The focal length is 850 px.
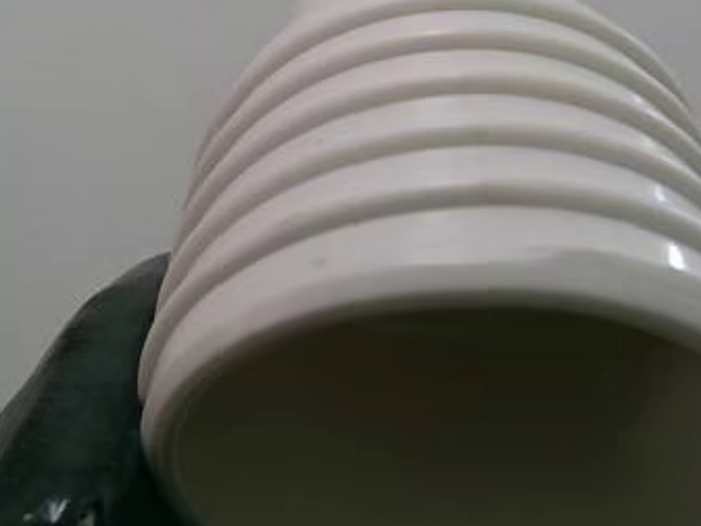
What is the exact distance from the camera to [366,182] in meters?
0.055

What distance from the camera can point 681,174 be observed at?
60 mm

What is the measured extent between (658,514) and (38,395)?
49mm

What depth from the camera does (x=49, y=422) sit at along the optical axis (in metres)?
0.063

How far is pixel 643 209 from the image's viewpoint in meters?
0.056

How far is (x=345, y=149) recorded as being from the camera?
0.186ft

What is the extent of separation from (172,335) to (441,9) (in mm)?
31

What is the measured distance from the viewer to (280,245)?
0.056 metres

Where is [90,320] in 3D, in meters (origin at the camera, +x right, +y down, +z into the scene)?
(-0.022, 0.005, 0.072)

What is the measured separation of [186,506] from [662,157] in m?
0.044

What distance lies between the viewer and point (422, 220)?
2.10 inches

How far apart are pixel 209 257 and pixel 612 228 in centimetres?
2.7

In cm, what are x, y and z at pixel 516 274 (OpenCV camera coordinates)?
(1.0, 0.1, 5.1)

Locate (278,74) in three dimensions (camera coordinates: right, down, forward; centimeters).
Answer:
(-0.6, -1.5, 6.5)

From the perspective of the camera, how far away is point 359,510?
3.01 inches

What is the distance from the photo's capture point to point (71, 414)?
0.209 feet
